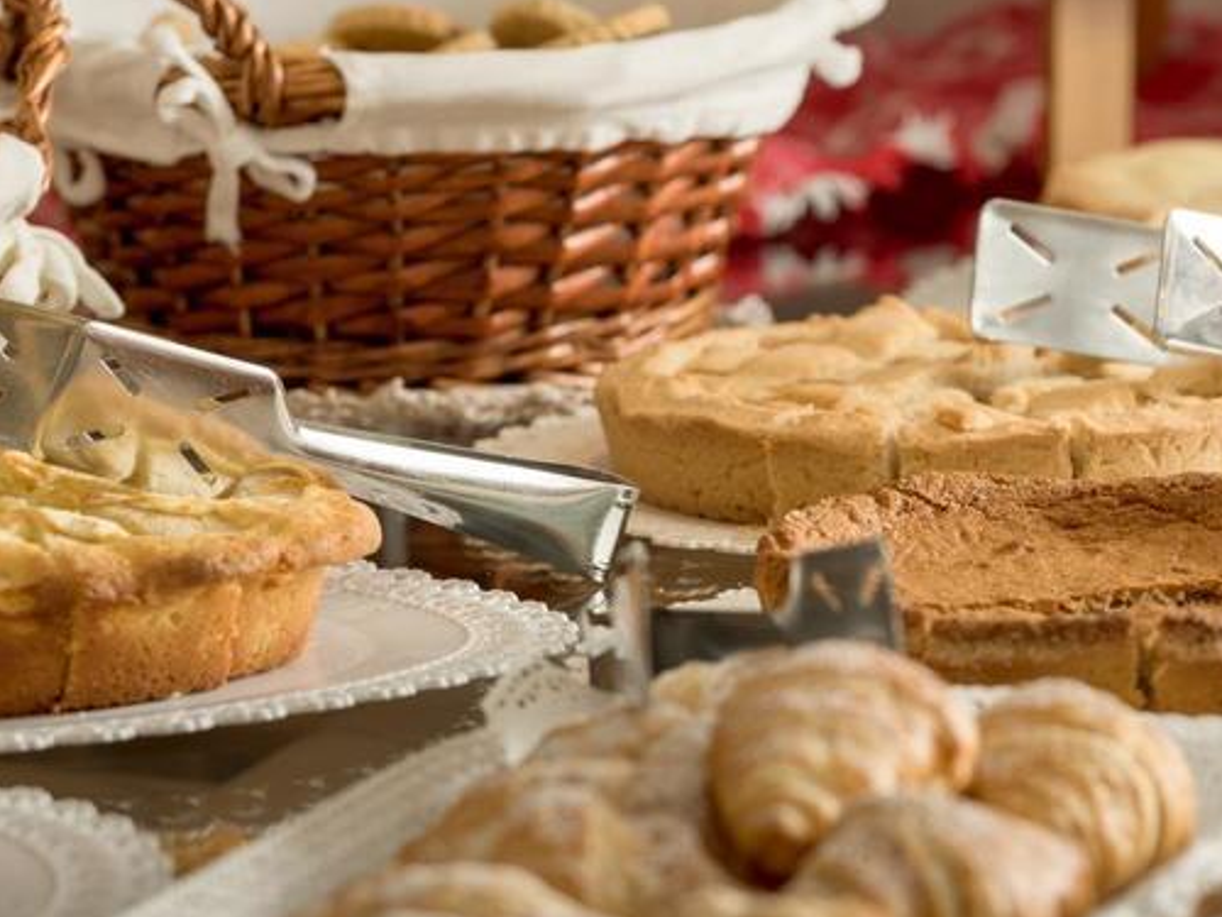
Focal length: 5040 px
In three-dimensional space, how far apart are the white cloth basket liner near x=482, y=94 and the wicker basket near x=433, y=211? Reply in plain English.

Straight line: 0.06m.

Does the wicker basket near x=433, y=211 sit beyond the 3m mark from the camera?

No

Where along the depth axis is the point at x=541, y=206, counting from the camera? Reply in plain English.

That's 1.82m.

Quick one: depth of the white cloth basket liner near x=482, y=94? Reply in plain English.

1.77m or so.

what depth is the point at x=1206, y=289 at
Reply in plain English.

Approximately 1.68m.

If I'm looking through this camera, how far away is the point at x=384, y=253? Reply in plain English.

Estimated at 1.82m.

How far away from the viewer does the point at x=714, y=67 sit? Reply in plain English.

About 1.82m.

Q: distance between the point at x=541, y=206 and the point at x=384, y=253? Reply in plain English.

About 0.06m apart.

